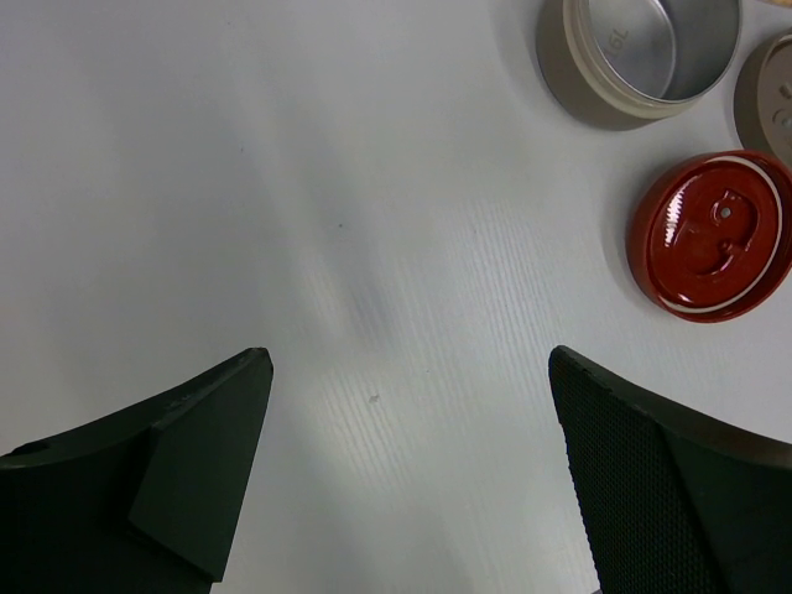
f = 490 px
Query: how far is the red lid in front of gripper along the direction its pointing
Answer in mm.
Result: 169
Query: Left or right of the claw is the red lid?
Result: right
